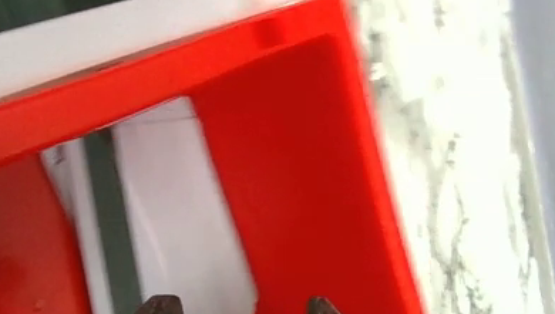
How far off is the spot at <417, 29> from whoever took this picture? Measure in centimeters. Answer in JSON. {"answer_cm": 35.4}
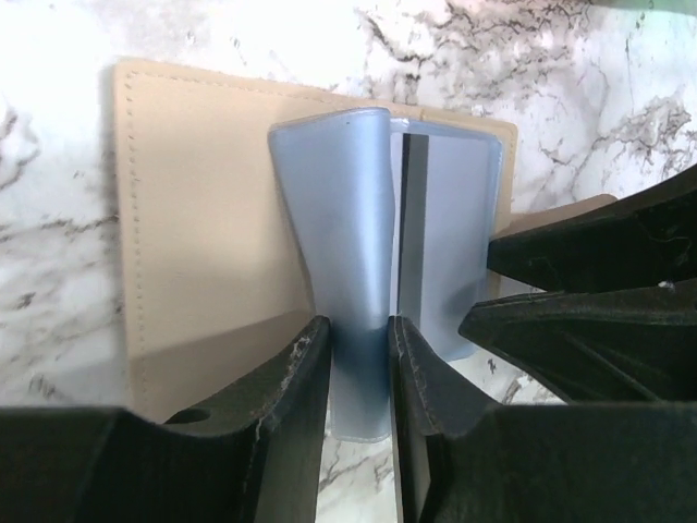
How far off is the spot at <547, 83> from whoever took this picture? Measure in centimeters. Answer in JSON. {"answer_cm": 21.9}
